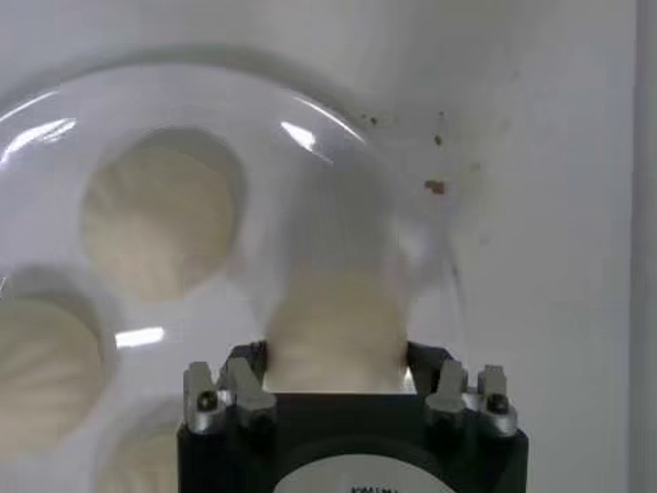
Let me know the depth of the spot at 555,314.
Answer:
0.321 m.
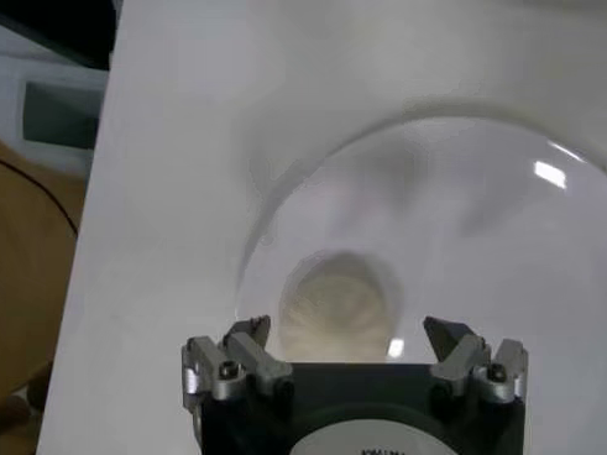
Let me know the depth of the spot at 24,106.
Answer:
0.894 m.
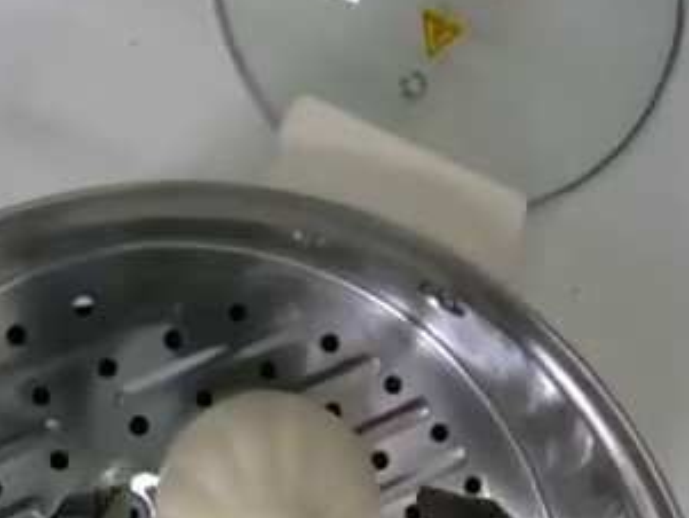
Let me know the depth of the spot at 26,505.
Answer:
0.237 m.
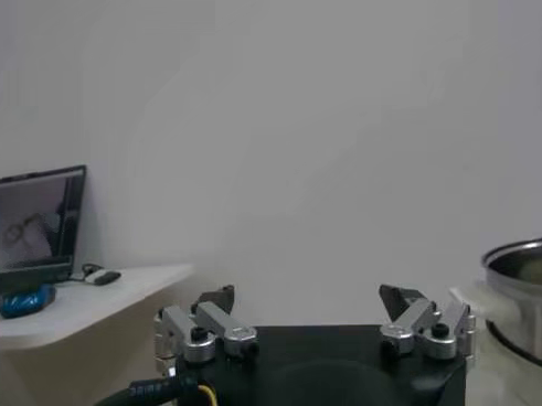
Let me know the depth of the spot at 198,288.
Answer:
0.745 m.
